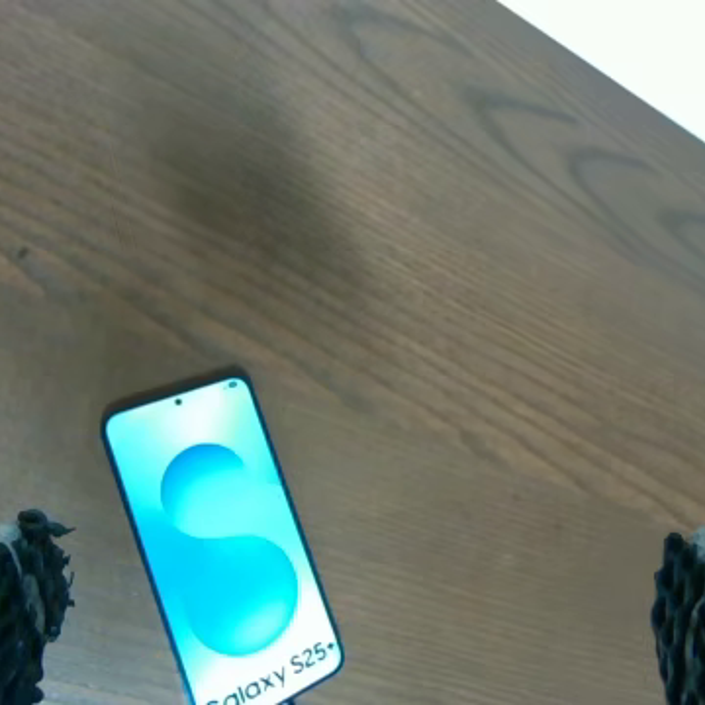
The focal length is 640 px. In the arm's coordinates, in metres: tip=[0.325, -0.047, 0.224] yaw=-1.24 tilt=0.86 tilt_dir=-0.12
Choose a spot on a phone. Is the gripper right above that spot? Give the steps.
Phone: pixel (210, 510)
Spot straight below the gripper: (138, 553)
Error right in the picture: about 0.030 m
Error up in the picture: about 0.020 m
Picture right, in the arm's axes = (cos(yaw), sin(yaw)) = (cos(-1.24), sin(-1.24)) = (0.325, -0.946)
Picture up, in the arm's axes = (-sin(yaw), cos(yaw)) = (0.946, 0.325)
Move = error right * picture right + error up * picture up = 0.030 * (0.325, -0.946) + 0.020 * (0.946, 0.325) = (0.029, -0.022) m
Target = tip + move = (0.325, -0.047) + (0.029, -0.022) = (0.354, -0.069) m
Distance to move = sqrt(0.029^2 + (-0.022)^2) = 0.036 m
Lined up (within 0.02 m)? 0.036 >= 0.02, so no
